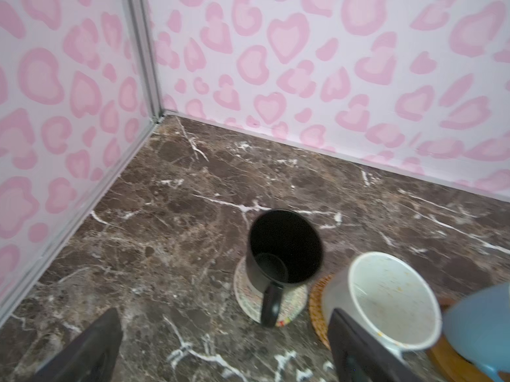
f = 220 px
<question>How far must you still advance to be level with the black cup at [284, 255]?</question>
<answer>~189 mm</answer>
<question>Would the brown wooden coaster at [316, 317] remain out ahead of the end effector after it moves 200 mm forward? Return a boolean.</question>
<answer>false</answer>
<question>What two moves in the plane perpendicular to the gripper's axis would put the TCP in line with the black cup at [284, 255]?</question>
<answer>90 mm to the right, 132 mm down</answer>
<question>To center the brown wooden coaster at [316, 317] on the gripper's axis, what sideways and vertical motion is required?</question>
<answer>129 mm to the right, 188 mm down</answer>
